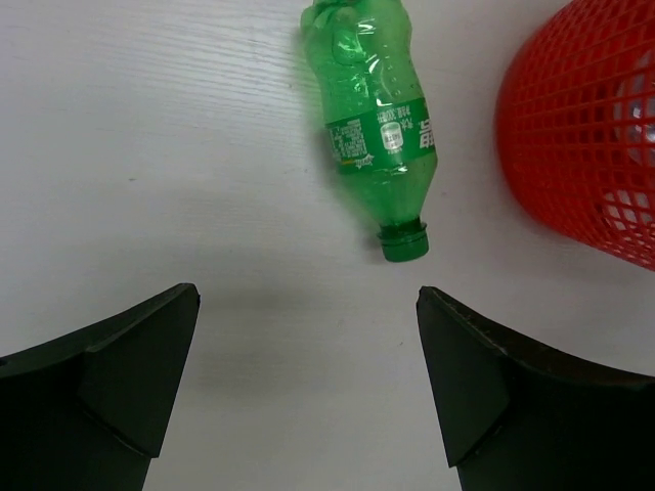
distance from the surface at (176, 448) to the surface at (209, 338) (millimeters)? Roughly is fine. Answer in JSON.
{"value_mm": 90}
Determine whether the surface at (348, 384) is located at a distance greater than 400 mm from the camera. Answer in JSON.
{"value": false}
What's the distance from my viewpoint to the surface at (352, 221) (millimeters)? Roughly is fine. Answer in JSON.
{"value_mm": 280}
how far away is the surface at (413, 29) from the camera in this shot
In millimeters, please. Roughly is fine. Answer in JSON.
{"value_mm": 261}
